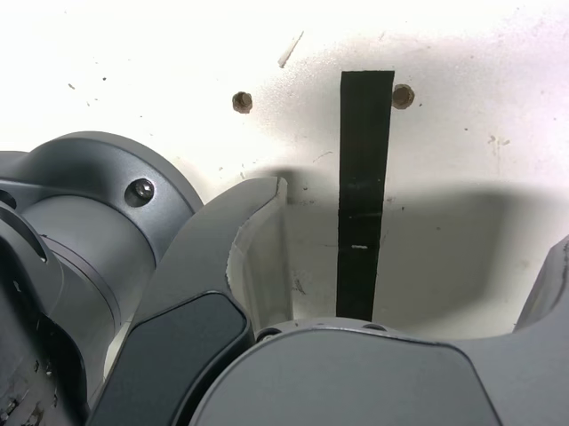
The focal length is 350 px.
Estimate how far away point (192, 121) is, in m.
0.15
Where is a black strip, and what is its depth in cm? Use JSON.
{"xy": [366, 89], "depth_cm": 13.5}
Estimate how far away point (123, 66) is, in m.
0.14
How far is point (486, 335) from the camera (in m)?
0.19
